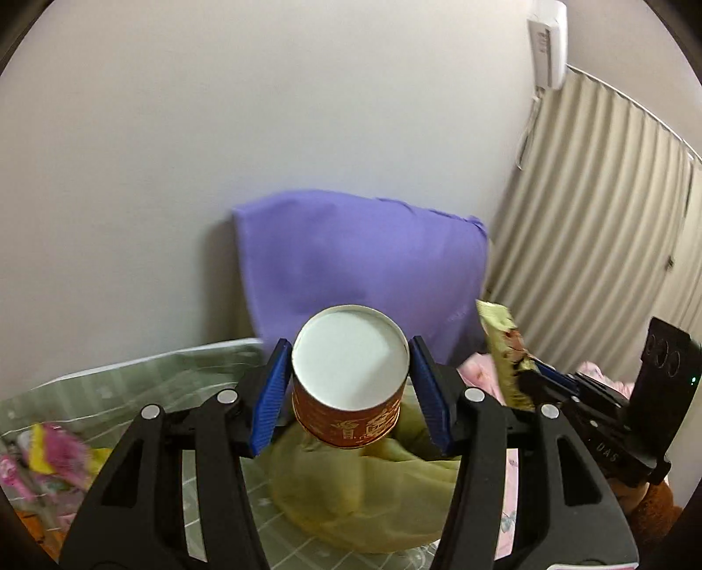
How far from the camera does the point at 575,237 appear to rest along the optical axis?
135.0 centimetres

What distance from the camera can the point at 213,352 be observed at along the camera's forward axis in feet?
0.885

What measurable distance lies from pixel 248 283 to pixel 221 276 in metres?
0.063

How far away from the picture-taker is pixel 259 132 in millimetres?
253

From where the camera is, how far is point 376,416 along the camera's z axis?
0.103m

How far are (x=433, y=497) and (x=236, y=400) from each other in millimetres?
249

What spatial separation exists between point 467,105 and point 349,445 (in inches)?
31.24

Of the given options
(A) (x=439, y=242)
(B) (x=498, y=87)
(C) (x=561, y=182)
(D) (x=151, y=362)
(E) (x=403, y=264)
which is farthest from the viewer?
(C) (x=561, y=182)

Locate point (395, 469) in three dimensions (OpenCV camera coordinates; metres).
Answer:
(0.048, 0.187, 0.217)

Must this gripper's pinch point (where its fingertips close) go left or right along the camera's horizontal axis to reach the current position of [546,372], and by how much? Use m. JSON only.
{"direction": "right", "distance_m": 0.153}

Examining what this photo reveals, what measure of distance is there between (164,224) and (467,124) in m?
0.778

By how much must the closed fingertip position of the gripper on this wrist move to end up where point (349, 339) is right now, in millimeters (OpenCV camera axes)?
(1, -10, -18)

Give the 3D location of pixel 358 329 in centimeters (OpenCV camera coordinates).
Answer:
(0.5, 2.1, 11.6)

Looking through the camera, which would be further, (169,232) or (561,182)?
(561,182)

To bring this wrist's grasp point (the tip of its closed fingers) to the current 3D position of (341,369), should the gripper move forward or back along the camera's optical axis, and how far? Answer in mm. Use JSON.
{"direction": "back", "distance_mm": 25}

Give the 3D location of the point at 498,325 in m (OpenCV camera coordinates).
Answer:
(0.120, 0.035, 0.189)

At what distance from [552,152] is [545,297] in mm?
1047

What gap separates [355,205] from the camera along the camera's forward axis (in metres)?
0.373

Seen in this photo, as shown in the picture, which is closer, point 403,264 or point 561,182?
point 403,264

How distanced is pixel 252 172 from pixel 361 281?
19.4 centimetres

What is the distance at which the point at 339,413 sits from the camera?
97mm

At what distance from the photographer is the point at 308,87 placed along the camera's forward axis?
25.8 cm

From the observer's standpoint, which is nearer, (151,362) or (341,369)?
(341,369)

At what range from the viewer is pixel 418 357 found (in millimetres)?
101

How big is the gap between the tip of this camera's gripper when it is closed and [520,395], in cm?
14.5

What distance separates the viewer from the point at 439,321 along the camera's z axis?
66.4 cm

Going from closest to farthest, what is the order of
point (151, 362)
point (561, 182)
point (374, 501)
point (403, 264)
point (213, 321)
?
1. point (374, 501)
2. point (151, 362)
3. point (213, 321)
4. point (403, 264)
5. point (561, 182)
